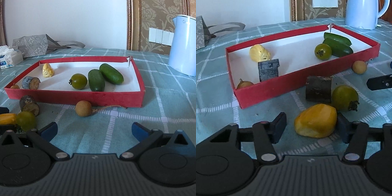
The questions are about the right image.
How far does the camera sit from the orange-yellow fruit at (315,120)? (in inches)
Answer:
5.4 inches.
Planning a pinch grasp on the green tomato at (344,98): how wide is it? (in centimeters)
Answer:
3.4 centimeters.
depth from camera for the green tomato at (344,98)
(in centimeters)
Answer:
16.6 centimeters.
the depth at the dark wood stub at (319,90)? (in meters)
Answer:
0.179 meters.
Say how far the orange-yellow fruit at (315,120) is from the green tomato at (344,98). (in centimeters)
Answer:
5.0 centimeters.
